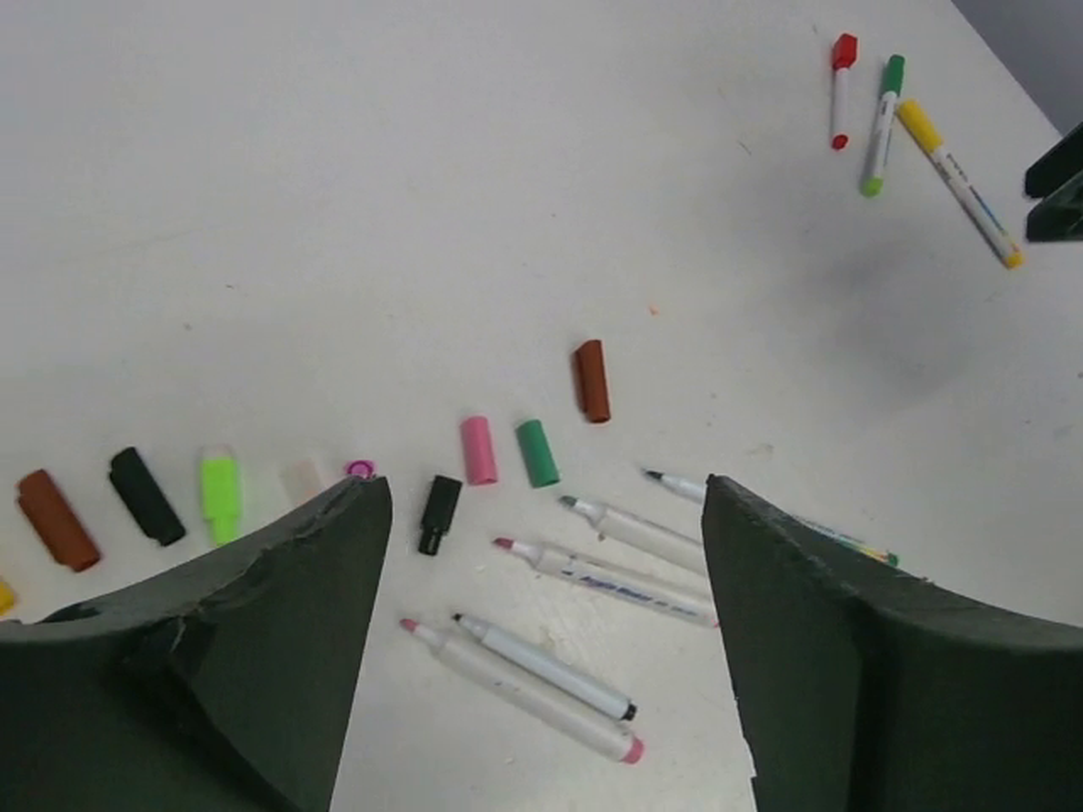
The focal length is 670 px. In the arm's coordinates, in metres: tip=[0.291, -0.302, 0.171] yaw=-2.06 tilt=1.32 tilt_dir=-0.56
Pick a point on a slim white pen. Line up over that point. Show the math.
Slim white pen: at (520, 689)
Going straight down, the gripper lands at: (450, 596)
Error right in the image ≈ 0.030 m
Error up in the image ≈ -0.036 m
Image right, in the arm's axes = (cos(yaw), sin(yaw)) = (cos(-2.06), sin(-2.06)) = (-0.470, -0.883)
Image up, in the arm's axes = (-sin(yaw), cos(yaw)) = (0.883, -0.470)
Move = error right · image right + error up · image up = 0.030 · (-0.470, -0.883) + (-0.036) · (0.883, -0.470) = (-0.046, -0.010) m
New position = tip + move = (0.291, -0.302) + (-0.046, -0.010) = (0.245, -0.312) m
Length of the move = √((-0.046)² + (-0.010)²) = 0.047 m
Lined up already (within 0.02 m)? 0.047 ≥ 0.02, so no
